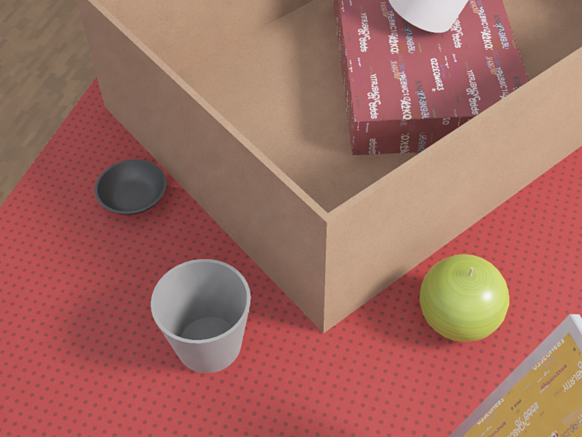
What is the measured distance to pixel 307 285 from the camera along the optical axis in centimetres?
75.5

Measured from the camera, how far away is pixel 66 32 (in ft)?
7.97

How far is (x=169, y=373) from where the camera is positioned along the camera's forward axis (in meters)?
0.76

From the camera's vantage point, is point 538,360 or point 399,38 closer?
point 538,360

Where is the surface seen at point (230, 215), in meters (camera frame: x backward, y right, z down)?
(-0.825, -0.061, -0.003)

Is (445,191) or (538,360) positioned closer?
(538,360)

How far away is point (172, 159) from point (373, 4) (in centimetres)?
32.4

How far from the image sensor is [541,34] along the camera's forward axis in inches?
41.24

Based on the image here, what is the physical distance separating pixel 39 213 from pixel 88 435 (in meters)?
0.27

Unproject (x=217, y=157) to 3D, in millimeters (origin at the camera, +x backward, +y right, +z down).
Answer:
(-770, -68, -57)

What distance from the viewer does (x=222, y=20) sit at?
3.312 feet

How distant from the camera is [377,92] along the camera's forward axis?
0.91m

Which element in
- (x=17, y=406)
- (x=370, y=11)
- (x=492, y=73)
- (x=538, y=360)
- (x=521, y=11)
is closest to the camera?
(x=538, y=360)

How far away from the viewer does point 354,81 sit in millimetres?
920

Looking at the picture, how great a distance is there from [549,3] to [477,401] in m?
0.59

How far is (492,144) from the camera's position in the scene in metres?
0.77

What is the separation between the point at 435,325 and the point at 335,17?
0.48 metres
